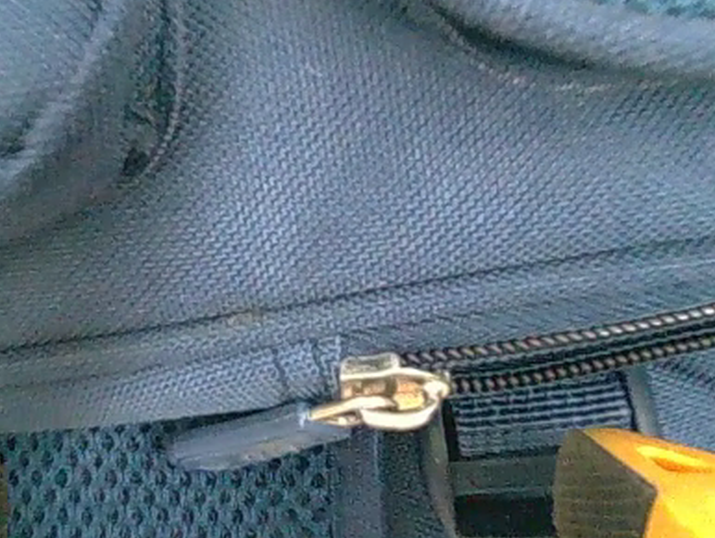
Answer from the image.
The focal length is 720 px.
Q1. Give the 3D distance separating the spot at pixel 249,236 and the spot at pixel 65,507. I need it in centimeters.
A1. 6 centimeters

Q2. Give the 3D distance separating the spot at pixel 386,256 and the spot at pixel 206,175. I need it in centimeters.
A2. 2 centimeters

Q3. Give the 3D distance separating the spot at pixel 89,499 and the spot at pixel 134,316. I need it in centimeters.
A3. 4 centimeters

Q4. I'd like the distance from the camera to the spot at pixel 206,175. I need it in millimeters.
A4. 76 millimeters

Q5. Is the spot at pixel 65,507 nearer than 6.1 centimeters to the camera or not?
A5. No

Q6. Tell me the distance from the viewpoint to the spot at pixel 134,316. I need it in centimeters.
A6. 8 centimeters

